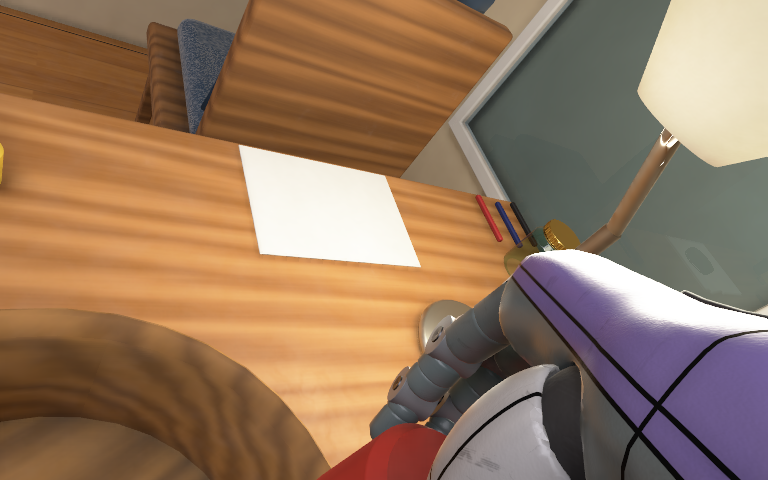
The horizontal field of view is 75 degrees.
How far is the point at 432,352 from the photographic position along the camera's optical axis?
6.57 inches

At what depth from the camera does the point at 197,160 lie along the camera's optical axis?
75.6 cm

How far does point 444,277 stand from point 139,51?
1.688 meters

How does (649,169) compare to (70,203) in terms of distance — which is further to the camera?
(70,203)

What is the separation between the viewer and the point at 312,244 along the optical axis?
77.4cm

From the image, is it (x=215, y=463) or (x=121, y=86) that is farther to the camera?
(x=121, y=86)

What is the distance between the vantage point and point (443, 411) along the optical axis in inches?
7.29

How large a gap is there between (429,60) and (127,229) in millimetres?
616

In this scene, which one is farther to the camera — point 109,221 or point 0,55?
point 0,55

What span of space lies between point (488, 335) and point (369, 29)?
811mm

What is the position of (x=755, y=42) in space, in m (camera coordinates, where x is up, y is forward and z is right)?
(0.134, 0.341, 0.252)

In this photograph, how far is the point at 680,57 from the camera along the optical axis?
393mm

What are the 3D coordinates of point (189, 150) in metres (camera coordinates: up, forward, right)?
(0.136, 0.760, -0.295)

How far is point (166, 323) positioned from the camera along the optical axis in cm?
57.6

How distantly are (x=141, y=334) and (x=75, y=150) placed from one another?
1.261 feet

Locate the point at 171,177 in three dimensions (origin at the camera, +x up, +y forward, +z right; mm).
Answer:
(88, 710, -301)

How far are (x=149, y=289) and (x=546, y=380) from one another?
58.6 cm

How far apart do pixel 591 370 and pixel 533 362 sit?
0.113 feet

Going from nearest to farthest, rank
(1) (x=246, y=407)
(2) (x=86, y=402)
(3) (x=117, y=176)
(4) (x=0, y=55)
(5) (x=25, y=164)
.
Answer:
(1) (x=246, y=407) → (2) (x=86, y=402) → (5) (x=25, y=164) → (3) (x=117, y=176) → (4) (x=0, y=55)

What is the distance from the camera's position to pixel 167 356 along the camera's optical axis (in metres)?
0.400

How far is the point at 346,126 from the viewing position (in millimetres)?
1027

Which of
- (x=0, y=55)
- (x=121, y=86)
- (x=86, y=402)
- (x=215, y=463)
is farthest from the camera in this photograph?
(x=121, y=86)

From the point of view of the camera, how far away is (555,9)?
4.623ft
